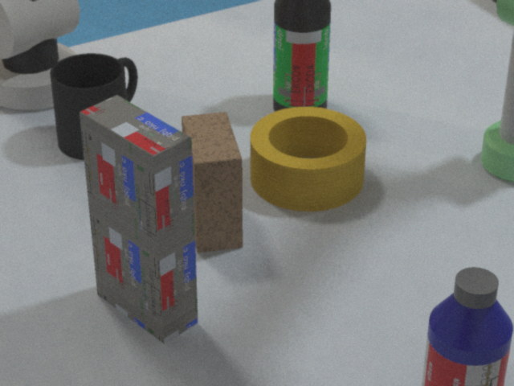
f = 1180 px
Give me the range from the camera to the mug @ (83, 98). (Unit: mm) Digits only. Answer: 1136
Compare the depth of pixel (50, 1) and the box @ (215, 182). Which is farther? Answer: pixel (50, 1)
Say the depth of pixel (169, 84). (Unit: mm) Digits only. Answer: 1301
Between the box @ (215, 182) and the mug @ (83, 98), what's the distance? (Unit: mm) Digits only. Answer: 197
